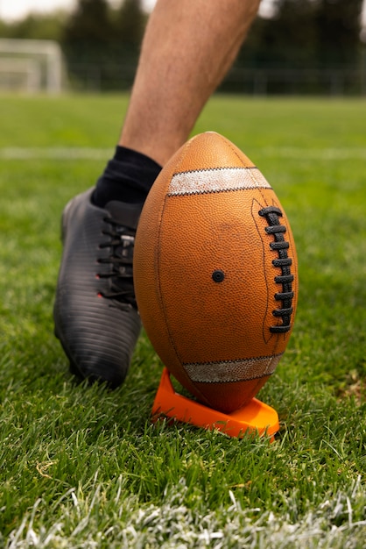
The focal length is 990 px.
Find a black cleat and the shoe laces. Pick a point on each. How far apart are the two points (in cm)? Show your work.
Black cleat: at (97, 289), depth ≈ 110.8 cm
Shoe laces: at (119, 264), depth ≈ 111.6 cm
Offset across the image ≈ 3.7 cm
Depth offset = 111.6 − 110.8 = 0.8 cm
Straight-line distance = √(offset across the image² + depth offset²) = √(3.7² + 0.8²) = 3.8 cm
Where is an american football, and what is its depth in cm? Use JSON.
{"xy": [215, 271], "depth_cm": 94.0}
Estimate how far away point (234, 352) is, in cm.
95.7
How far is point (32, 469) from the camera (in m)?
0.884
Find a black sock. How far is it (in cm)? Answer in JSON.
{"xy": [126, 178], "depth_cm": 114.2}
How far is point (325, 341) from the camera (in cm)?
121.5
